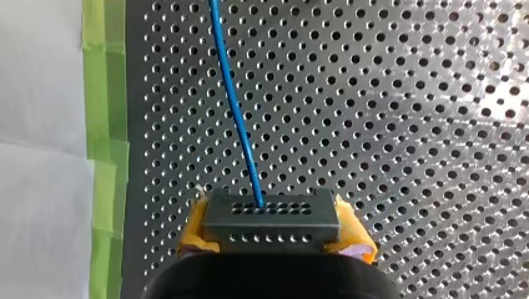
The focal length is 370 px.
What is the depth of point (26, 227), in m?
0.47
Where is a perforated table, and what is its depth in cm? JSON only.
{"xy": [386, 112], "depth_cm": 35.8}
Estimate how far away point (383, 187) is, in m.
0.37
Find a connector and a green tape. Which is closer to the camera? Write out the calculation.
Connector: at (268, 216), depth ≈ 11.4 cm
Green tape: at (106, 94), depth ≈ 40.8 cm
Comparison: 11.4 < 40.8
Closer to the camera: connector
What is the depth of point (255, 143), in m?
0.39
